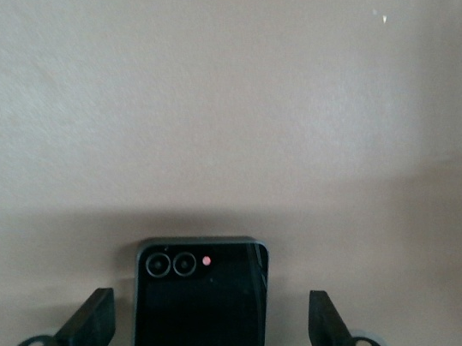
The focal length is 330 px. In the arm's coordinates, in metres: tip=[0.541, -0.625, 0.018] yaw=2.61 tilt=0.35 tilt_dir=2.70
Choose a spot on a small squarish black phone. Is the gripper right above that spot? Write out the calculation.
Small squarish black phone: at (200, 305)
Spot straight below the gripper: (212, 297)
Error right in the image: about -0.007 m
Error up in the image: about -0.003 m
Image right, in the arm's axes = (cos(yaw), sin(yaw)) = (cos(2.61), sin(2.61)) = (-0.862, 0.507)
Image up, in the arm's axes = (-sin(yaw), cos(yaw)) = (-0.507, -0.862)
Move = error right * image right + error up * image up = -0.007 * (-0.862, 0.507) + (-0.003) * (-0.507, -0.862) = (0.008, -0.001) m
Target = tip + move = (0.541, -0.625) + (0.008, -0.001) = (0.549, -0.626) m
Distance to move = sqrt(0.008^2 + (-0.001)^2) = 0.008 m
Lined up (within 0.02 m)? 0.008 < 0.02, so yes
